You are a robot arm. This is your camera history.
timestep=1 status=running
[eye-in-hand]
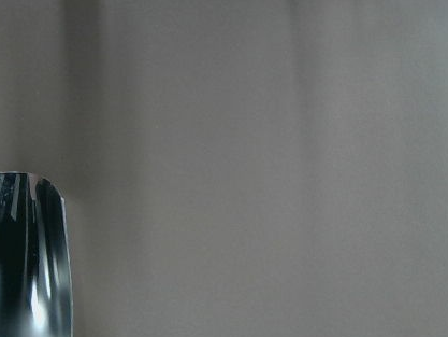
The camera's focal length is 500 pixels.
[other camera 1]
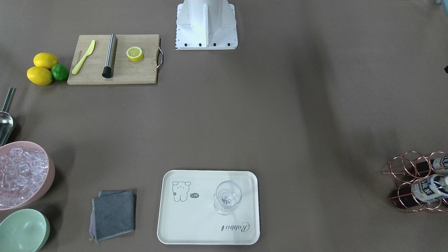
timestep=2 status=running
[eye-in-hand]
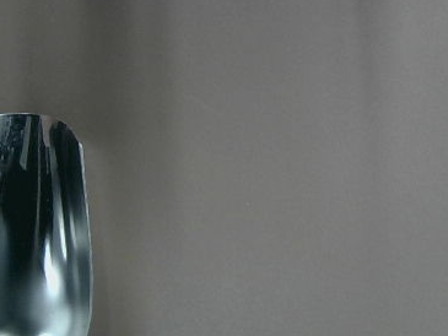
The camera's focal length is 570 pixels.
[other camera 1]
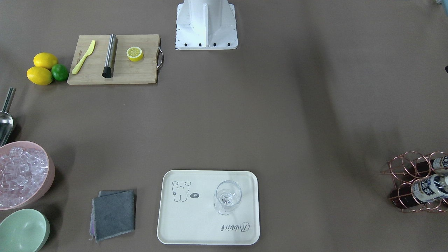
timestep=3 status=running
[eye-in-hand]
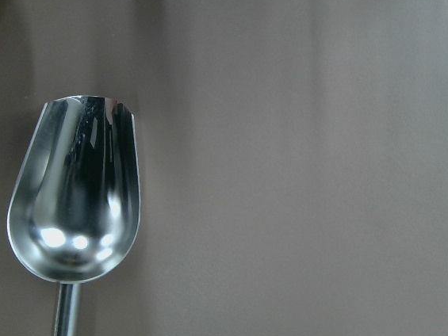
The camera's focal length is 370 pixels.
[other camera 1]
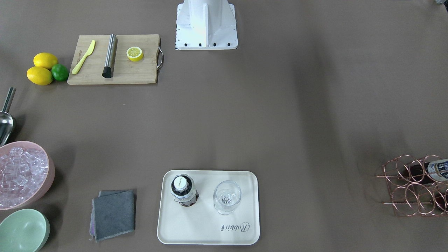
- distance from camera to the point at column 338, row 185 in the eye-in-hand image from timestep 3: 329 mm
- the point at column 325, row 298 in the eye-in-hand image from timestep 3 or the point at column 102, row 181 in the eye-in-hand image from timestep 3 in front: The point at column 102, row 181 in the eye-in-hand image from timestep 3
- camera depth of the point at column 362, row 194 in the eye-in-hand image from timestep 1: 333 mm
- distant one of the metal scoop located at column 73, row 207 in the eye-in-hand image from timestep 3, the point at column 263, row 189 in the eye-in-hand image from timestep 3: The point at column 263, row 189 in the eye-in-hand image from timestep 3
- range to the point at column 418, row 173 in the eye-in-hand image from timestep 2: 318 mm
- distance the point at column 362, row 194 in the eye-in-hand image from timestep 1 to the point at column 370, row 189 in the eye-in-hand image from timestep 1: 6 mm
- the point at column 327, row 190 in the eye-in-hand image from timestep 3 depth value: 329 mm
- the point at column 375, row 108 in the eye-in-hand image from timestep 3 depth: 325 mm
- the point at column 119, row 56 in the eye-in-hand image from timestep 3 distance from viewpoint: 306 mm
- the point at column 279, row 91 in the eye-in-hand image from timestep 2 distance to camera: 312 mm
